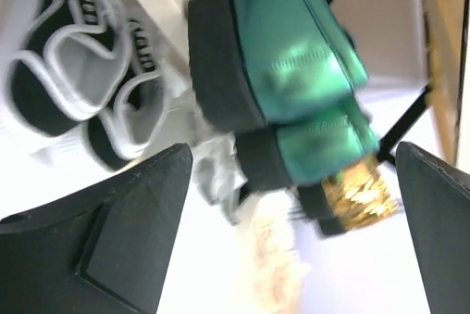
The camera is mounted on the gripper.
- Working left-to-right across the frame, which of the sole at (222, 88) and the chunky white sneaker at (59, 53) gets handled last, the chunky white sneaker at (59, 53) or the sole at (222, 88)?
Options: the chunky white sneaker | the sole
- the sole
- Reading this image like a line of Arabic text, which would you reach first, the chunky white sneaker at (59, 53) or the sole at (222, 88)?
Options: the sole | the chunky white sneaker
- the sole
